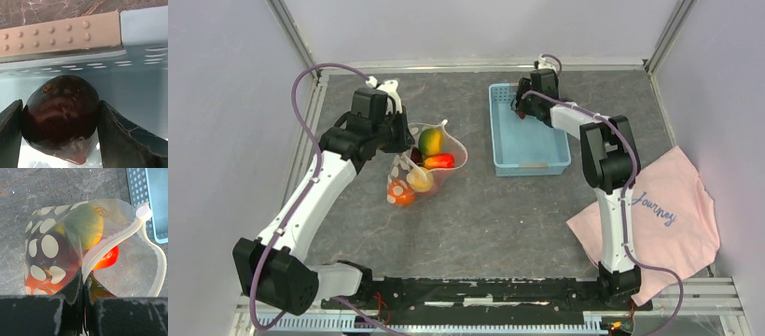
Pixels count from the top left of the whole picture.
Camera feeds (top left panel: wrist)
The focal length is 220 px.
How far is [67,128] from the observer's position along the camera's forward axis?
4.74 inches

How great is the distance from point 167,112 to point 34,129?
0.083m

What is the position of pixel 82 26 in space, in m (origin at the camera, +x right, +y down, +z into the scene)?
(0.000, -0.019, 0.074)

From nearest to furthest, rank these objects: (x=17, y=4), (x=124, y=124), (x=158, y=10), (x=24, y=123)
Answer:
(x=158, y=10)
(x=124, y=124)
(x=24, y=123)
(x=17, y=4)

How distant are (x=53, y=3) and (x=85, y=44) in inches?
4.14

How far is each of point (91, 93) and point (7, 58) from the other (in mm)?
62

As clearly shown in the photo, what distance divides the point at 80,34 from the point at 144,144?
0.145ft

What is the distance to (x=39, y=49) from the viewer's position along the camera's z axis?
0.079 meters

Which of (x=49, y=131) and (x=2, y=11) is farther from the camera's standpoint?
(x=2, y=11)

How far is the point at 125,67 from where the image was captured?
13.5 centimetres

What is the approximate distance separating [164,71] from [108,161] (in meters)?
0.067

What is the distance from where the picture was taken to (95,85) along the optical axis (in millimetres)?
155

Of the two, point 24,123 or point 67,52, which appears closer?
point 67,52

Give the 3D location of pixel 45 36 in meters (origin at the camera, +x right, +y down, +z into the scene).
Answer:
(-0.014, -0.017, 0.078)

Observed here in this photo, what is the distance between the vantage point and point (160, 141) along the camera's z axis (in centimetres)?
8.4

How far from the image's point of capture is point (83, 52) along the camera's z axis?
8.3cm

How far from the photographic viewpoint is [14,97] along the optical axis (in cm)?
17.2

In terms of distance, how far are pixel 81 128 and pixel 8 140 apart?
41 mm

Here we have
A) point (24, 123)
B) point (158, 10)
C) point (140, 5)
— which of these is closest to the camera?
point (158, 10)

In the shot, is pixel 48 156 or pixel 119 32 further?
pixel 48 156

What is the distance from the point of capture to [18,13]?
0.563 feet

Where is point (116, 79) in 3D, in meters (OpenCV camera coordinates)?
(0.021, -0.003, 0.152)

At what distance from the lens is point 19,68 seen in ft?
0.396
